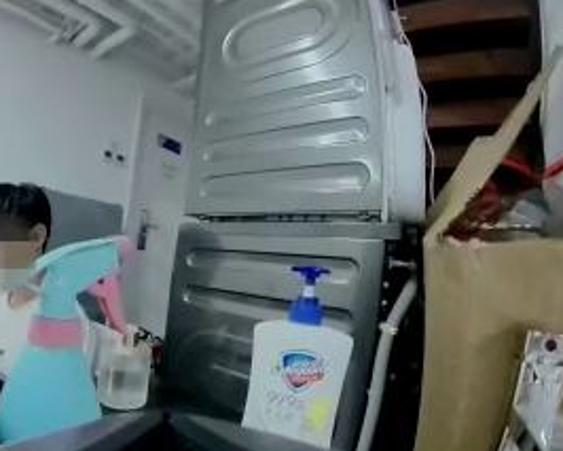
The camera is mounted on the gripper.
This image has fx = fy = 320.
which nearer the bottle at <43, 373> or the surface at <7, 223>:
The bottle at <43, 373>.
the surface at <15, 384>-the surface at <422, 7> closer to camera:
The surface at <15, 384>.
camera depth of the surface at <5, 221>:
51.1 cm.
nearer of the surface at <113, 358> and the surface at <265, 204>:
The surface at <113, 358>.
